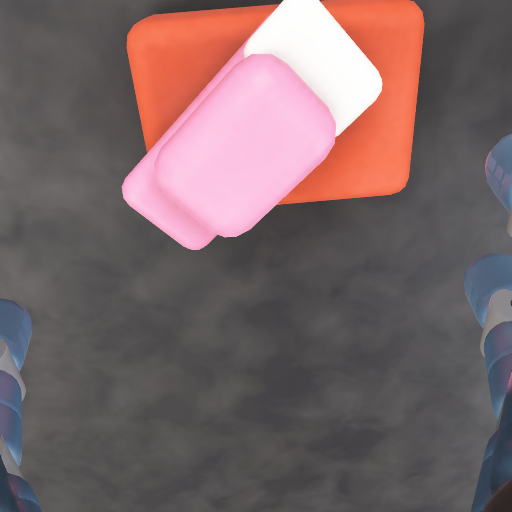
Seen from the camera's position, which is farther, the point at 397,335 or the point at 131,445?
the point at 131,445

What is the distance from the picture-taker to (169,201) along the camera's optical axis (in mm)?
215

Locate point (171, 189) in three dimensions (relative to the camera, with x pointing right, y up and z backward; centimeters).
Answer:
(-3.3, 2.6, -18.5)

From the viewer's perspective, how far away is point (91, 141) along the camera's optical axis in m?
0.268

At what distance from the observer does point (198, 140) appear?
17.6cm

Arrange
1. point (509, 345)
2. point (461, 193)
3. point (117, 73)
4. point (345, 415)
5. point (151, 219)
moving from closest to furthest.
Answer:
point (509, 345) → point (151, 219) → point (117, 73) → point (461, 193) → point (345, 415)

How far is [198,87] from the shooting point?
208 mm

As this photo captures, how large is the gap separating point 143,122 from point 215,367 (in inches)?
8.05

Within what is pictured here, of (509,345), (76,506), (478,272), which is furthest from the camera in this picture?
(76,506)

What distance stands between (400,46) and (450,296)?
0.195 meters

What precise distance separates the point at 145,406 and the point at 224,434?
7.2 cm

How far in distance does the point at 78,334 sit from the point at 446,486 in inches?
14.54

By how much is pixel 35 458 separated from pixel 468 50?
43.5 centimetres

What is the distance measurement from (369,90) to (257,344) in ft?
0.708

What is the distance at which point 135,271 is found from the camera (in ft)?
1.027

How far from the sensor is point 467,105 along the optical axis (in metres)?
0.269

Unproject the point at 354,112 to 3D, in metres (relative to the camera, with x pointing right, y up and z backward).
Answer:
(0.039, 0.057, -0.188)

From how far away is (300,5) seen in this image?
0.168 m

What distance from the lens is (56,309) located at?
325 mm

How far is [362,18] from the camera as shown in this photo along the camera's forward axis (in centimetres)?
19.9

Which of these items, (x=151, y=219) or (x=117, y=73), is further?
(x=117, y=73)

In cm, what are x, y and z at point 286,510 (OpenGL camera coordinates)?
(3.0, -24.6, -46.2)

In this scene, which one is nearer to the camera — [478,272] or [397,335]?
[478,272]
